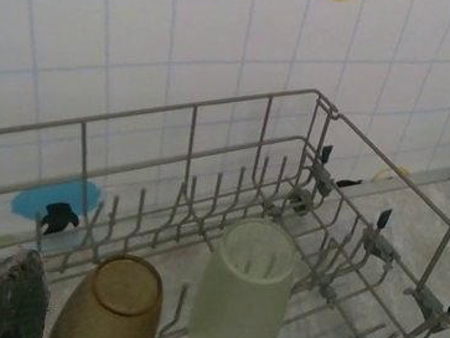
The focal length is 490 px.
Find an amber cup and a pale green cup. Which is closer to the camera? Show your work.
Amber cup: pixel (108, 333), depth ≈ 30.2 cm
Pale green cup: pixel (238, 297), depth ≈ 33.9 cm
Compare the depths: 30.2 < 33.9
Answer: amber cup
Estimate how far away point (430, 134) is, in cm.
73.9
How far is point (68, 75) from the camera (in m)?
0.459
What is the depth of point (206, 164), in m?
0.589
